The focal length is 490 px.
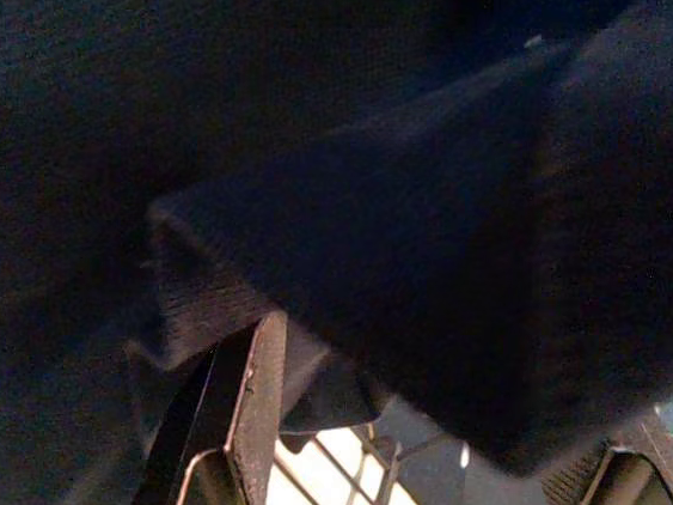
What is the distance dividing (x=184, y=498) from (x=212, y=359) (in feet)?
0.07

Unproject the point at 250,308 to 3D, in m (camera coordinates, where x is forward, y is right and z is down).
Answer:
(0.080, -0.014, 0.009)

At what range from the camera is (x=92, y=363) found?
0.10 meters

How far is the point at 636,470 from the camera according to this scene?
0.07 metres

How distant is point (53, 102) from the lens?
0.234 feet

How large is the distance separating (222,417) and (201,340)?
16mm

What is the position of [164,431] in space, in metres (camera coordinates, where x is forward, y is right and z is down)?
(0.072, -0.025, 0.026)

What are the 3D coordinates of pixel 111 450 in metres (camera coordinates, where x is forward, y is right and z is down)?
(0.113, -0.051, 0.045)

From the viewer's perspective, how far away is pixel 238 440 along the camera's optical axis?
70 mm

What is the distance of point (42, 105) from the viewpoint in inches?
2.80

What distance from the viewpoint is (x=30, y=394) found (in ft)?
0.35

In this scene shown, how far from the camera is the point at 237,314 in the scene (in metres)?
0.08

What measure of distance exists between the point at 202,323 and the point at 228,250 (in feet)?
0.07

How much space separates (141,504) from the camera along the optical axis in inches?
2.59

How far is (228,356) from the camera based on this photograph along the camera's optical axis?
3.04 inches
